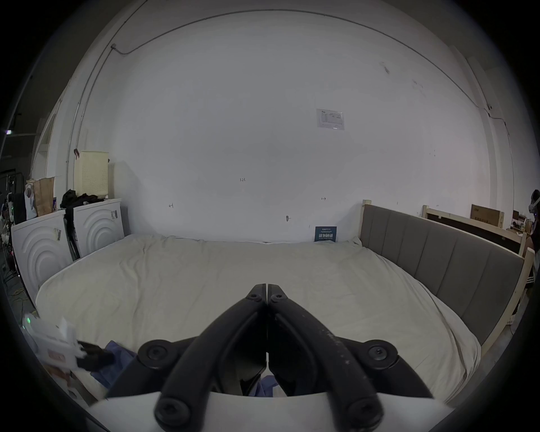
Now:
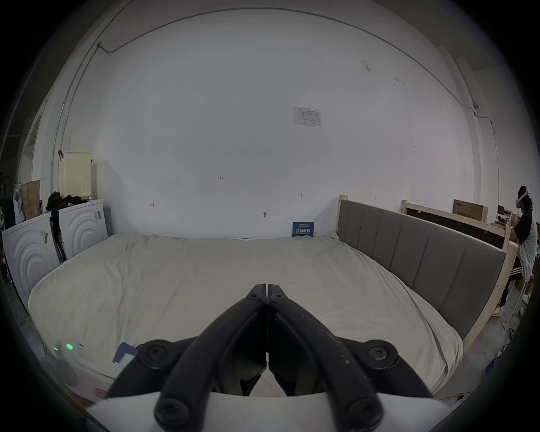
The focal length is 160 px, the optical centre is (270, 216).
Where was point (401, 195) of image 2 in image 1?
[422, 200]
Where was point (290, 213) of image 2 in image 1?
[313, 217]
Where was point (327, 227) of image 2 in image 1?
[350, 232]
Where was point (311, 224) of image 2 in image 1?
[334, 228]
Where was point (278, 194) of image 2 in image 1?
[301, 197]
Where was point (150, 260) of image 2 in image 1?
[169, 262]
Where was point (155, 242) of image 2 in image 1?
[174, 244]
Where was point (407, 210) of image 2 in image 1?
[427, 215]
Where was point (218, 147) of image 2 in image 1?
[240, 149]
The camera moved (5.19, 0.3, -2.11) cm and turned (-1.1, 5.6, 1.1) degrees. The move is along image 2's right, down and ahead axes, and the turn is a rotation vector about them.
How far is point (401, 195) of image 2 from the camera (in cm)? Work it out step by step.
In image 1: (422, 200)
Lens distortion: too large to triangulate
Depth ≈ 127.5 cm
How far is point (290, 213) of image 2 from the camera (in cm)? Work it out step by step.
In image 1: (313, 217)
Lens distortion: small
Corrected for the turn = (313, 217) rotated by (1.1, -5.6, -1.1) degrees = (297, 213)
Parallax in x = 297 - 290 = 7 px, too small to triangulate
Depth ≈ 122.3 cm
